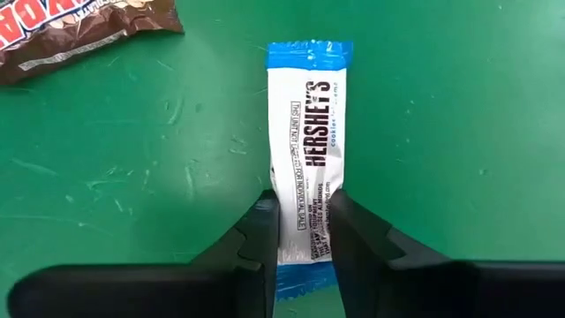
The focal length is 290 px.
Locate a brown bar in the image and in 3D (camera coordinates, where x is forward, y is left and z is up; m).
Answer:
[79, 26], at (0.105, 0.076, 0.050)

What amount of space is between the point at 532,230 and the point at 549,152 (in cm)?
3.3

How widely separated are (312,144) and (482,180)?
0.244 ft

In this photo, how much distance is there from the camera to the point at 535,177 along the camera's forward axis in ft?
0.378

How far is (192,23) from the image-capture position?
119 millimetres

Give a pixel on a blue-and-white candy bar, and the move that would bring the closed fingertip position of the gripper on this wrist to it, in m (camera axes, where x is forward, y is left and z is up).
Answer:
[307,132], offset (-0.009, 0.001, 0.027)

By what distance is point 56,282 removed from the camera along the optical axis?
32 mm

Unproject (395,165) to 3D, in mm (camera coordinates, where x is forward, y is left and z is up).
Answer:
(115, -46, -3)

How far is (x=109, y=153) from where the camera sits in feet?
0.383

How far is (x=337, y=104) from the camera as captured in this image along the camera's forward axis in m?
0.101

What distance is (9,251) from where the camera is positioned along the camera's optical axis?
115 millimetres

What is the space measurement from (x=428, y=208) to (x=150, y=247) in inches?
4.51

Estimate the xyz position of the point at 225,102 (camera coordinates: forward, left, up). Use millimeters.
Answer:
(117, 23, 23)

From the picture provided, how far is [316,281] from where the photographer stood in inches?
4.13

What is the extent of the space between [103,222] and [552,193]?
0.606 feet

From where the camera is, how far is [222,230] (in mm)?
115
